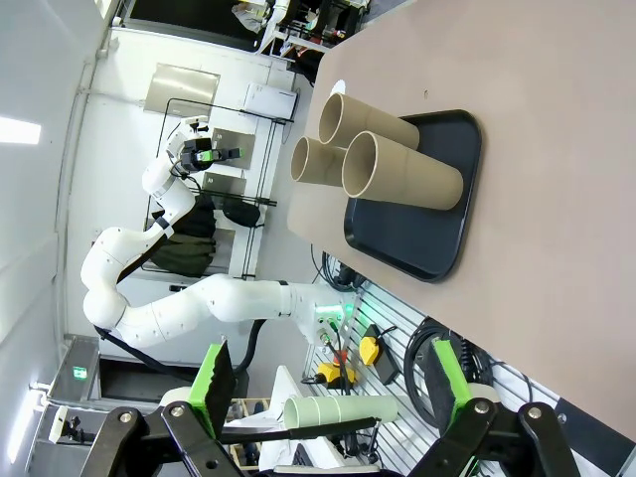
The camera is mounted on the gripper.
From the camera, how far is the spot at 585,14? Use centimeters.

28.1 cm.

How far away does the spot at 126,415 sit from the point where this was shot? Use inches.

3.8 in.

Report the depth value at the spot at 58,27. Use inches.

81.6 in.

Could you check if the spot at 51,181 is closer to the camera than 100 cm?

No.

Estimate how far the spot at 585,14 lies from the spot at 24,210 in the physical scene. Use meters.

3.711 m.

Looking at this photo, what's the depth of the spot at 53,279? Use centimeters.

339.8 cm.

